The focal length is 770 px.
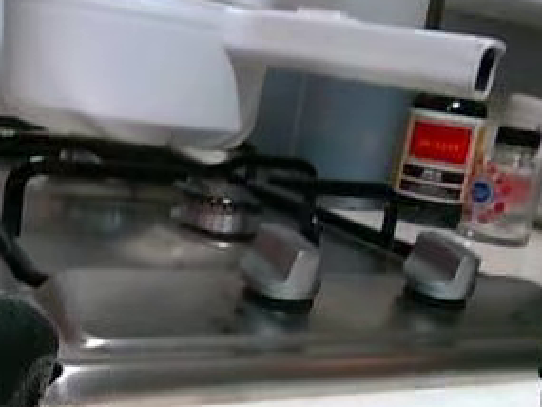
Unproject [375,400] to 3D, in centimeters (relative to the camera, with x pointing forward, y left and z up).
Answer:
(25.6, -3.5, -6.6)

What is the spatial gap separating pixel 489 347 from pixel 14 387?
249mm

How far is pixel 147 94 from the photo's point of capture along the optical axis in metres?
0.486

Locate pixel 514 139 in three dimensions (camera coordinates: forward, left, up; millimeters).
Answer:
(658, -202, 52)

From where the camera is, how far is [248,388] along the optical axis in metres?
0.245

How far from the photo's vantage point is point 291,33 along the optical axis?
487mm

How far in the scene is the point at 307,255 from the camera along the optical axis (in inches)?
11.02

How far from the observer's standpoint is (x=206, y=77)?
19.74 inches

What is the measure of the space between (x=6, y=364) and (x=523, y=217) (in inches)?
23.10

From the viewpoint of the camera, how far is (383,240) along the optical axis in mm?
484

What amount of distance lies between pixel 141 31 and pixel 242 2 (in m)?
0.071

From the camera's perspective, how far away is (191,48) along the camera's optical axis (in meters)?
0.492

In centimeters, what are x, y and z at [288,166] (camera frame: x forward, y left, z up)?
(54.4, -1.1, 2.5)

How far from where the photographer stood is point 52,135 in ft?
1.630

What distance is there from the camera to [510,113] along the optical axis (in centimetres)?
78.8

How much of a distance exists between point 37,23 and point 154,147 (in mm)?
107
